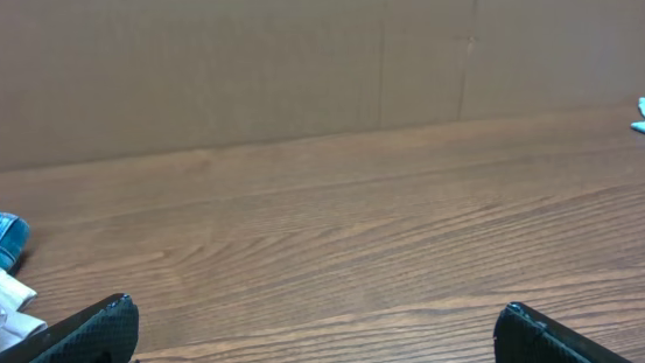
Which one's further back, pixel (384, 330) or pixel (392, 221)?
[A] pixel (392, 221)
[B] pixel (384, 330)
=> [A] pixel (392, 221)
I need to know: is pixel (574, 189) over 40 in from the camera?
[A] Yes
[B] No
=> [B] No
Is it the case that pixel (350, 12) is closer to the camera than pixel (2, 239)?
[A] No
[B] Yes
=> [A] No
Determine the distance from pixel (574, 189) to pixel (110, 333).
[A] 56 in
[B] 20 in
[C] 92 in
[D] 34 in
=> [B] 20 in
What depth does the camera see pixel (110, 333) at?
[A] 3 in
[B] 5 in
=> [A] 3 in
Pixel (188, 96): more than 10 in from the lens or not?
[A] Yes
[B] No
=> [A] Yes
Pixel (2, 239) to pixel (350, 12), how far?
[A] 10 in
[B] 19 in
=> [B] 19 in
